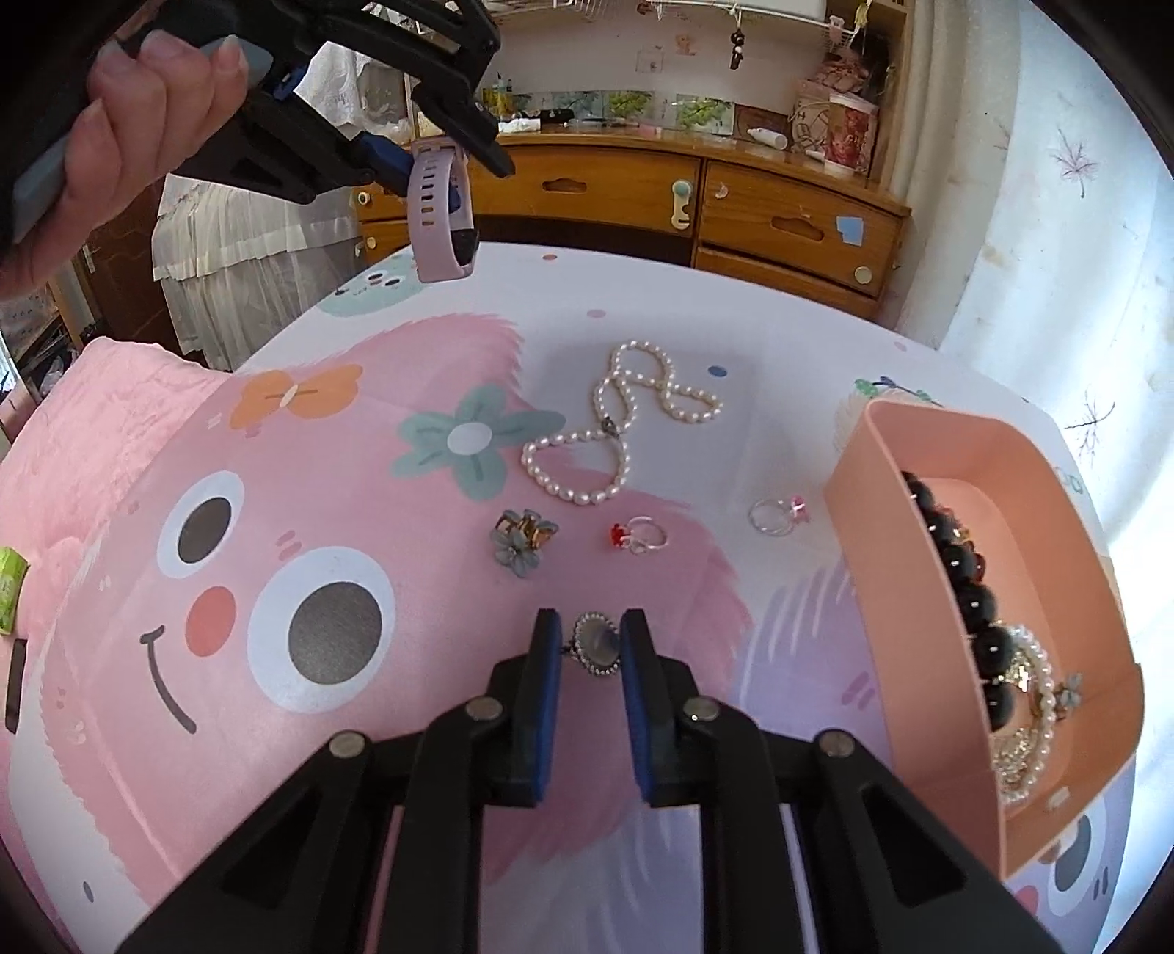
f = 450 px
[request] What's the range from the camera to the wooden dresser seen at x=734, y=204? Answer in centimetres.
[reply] That's 57.9 cm.
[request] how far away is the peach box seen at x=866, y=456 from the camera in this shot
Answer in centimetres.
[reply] Close to 14.2 cm.
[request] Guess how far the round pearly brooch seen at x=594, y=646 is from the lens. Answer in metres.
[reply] About 0.128 m from the camera.
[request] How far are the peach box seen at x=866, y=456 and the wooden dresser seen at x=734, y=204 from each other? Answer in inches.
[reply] That's roughly 25.8 in.
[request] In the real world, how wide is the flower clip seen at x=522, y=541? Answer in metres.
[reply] 0.018 m wide.
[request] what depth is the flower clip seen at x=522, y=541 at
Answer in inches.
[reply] 6.0 in, roughly.
